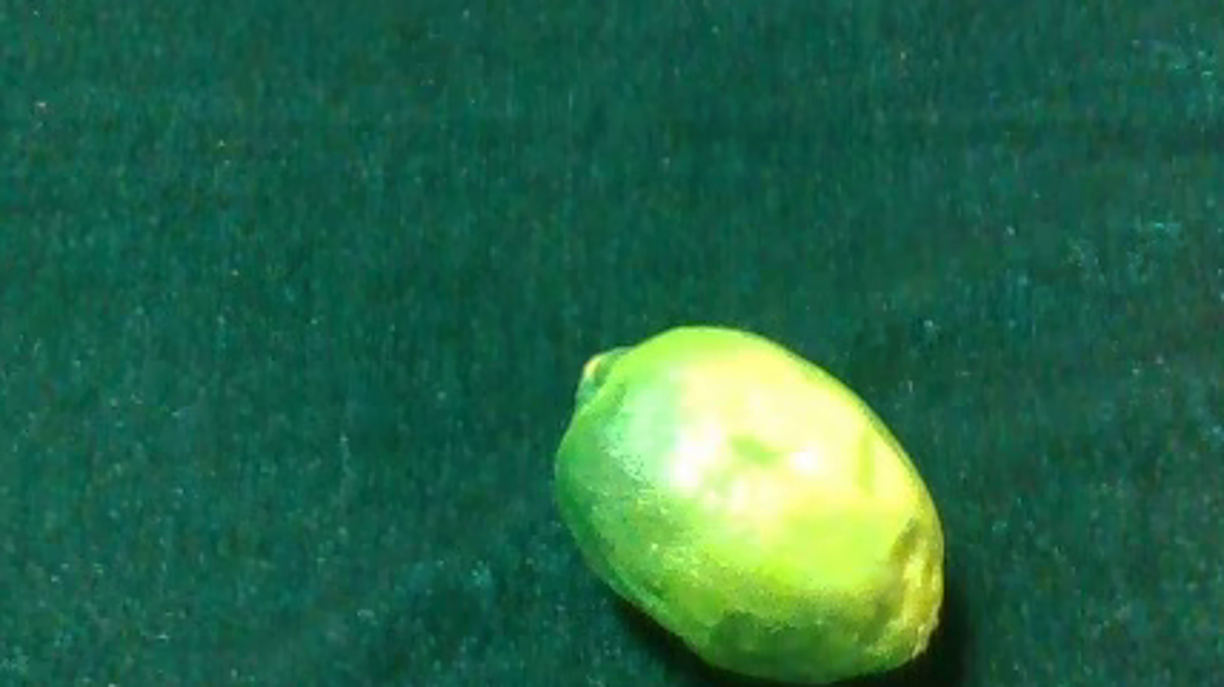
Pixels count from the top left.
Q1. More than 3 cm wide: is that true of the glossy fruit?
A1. Yes.

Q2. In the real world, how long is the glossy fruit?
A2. 8.8 cm or so.

